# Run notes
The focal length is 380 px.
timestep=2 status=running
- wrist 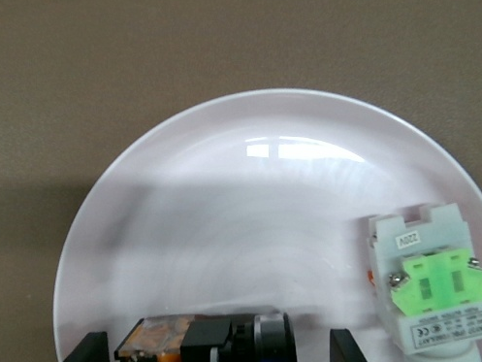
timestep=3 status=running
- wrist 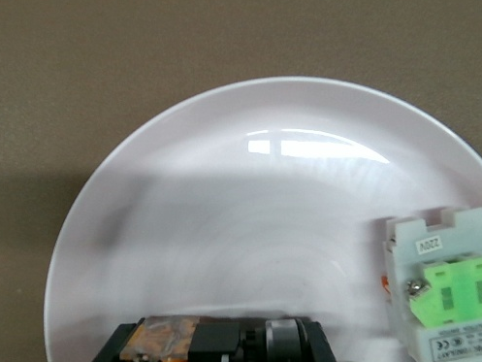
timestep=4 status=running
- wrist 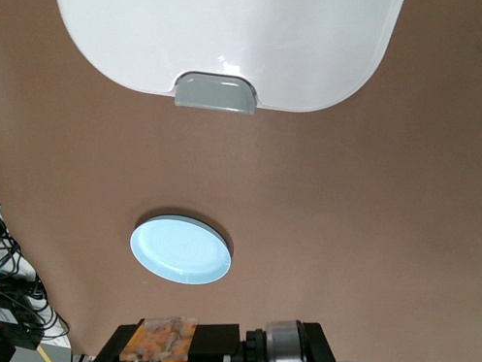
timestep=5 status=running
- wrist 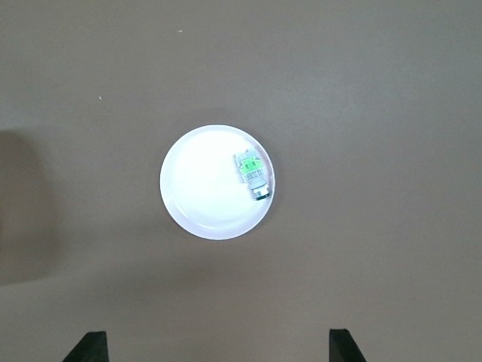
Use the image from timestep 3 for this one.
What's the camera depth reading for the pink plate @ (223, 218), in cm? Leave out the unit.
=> 15.3
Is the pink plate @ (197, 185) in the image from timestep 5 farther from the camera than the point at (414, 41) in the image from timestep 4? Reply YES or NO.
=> YES
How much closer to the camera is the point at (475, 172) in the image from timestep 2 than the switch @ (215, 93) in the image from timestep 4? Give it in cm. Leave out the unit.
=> 14.1
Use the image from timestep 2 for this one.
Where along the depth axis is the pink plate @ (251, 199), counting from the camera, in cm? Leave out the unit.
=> 16.1
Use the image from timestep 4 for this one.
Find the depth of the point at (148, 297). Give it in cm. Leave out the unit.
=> 84.6
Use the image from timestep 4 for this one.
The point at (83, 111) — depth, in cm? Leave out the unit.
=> 53.0
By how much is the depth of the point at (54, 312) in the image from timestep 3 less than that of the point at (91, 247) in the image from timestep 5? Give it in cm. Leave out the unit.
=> 49.4
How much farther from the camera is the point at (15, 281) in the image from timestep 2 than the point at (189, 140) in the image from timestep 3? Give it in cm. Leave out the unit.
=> 2.3
